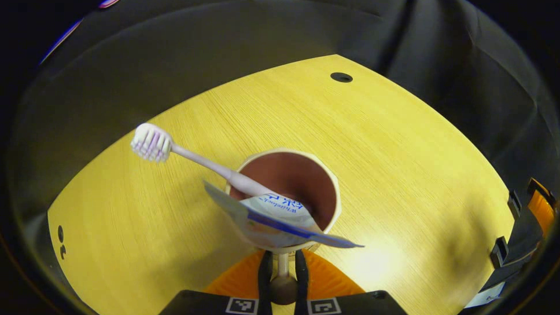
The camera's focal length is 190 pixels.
Between pixel [142, 104] and pixel [383, 84], the one that lies farther from the camera is pixel [383, 84].
Between pixel [262, 266] and pixel [416, 82], the one that lies farther from the camera is pixel [416, 82].
Between pixel [175, 256] and pixel [331, 88], the one that lies farther from the camera is pixel [331, 88].
A straight line from pixel [331, 88] to pixel [142, 104] would be 37.3 cm long.
Measured from the camera, pixel [245, 190] is 11.7 cm away.
The 3D distance between pixel [245, 190] and pixel [175, 256] comes to 16.4 cm.
